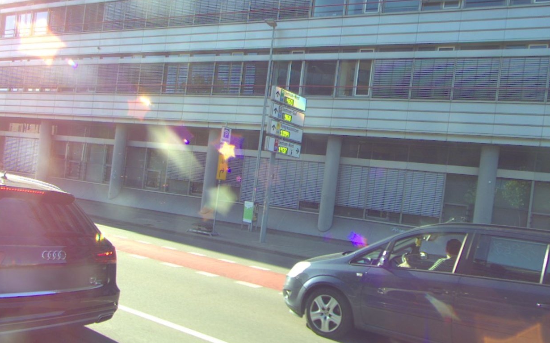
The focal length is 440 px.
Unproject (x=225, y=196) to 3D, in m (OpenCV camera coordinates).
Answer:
(-2.44, 1.20, 21.67)

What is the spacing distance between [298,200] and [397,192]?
14.2 feet

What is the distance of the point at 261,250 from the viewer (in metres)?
14.2

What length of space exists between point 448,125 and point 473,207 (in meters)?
3.26

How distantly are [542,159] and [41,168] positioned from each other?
25.6m

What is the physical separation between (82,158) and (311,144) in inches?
568

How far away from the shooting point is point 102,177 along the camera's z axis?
24.9m

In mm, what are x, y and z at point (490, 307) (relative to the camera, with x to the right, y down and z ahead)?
(2200, 1336, 4431)

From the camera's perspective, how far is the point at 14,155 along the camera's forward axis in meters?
28.4

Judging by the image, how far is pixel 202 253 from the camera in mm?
11837

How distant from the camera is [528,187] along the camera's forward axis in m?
16.5

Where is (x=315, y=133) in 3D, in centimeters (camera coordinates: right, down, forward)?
(168, -151, 1863)

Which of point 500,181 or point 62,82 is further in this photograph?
point 62,82

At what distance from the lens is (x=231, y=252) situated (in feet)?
42.9

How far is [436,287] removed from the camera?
4.71m

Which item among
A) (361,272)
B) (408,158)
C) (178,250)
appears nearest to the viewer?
(361,272)

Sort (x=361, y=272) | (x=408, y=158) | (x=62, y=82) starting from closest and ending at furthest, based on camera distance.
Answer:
(x=361, y=272) < (x=408, y=158) < (x=62, y=82)

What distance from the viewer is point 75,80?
2484 cm

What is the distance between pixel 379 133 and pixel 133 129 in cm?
1366

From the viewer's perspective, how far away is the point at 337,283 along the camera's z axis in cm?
531

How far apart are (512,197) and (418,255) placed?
40.4 ft

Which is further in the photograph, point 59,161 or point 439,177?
point 59,161

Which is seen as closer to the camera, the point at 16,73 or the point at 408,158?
the point at 408,158
